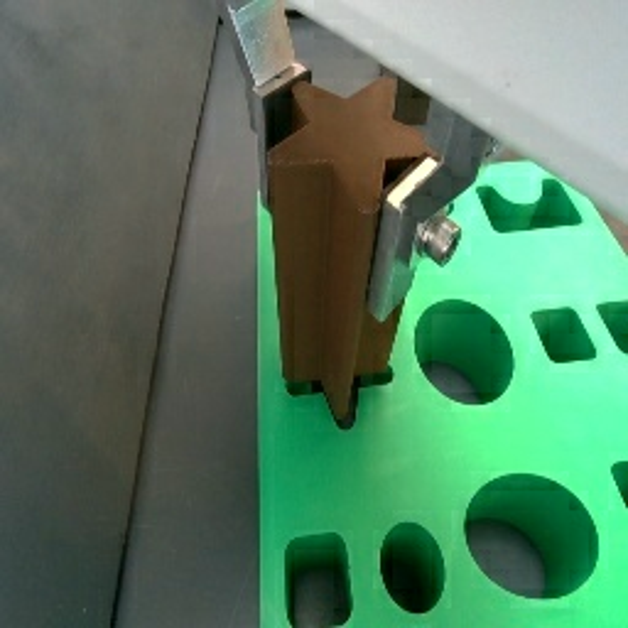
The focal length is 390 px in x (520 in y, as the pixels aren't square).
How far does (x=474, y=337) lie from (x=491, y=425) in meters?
0.057

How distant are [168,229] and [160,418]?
125 mm

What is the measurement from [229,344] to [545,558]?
0.213 metres

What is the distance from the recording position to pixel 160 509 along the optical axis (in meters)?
0.224

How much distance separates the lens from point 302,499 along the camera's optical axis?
0.175 m

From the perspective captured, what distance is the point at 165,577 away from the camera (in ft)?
0.678

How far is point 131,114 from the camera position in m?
0.332

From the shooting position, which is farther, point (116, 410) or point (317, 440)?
point (116, 410)

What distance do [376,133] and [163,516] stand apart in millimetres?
195

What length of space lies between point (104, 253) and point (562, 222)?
0.323 meters

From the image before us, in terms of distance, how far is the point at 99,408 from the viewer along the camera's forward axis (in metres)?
0.226

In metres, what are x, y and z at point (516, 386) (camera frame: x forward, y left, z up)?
(0.196, -0.108, -0.027)

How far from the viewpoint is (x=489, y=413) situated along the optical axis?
0.623 ft

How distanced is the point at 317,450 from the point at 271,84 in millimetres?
122

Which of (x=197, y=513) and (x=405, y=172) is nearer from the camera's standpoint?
(x=405, y=172)

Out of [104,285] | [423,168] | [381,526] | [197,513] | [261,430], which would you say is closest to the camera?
[423,168]

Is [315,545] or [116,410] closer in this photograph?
[315,545]

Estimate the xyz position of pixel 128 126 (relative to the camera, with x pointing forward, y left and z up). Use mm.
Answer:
(324, 151, 122)

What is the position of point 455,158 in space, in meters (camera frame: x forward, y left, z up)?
(0.093, -0.036, 0.029)

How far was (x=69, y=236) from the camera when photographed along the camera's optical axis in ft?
0.816

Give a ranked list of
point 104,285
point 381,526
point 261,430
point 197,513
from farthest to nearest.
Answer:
point 104,285 → point 197,513 → point 261,430 → point 381,526

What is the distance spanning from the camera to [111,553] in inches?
8.05

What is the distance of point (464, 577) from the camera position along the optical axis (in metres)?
0.156
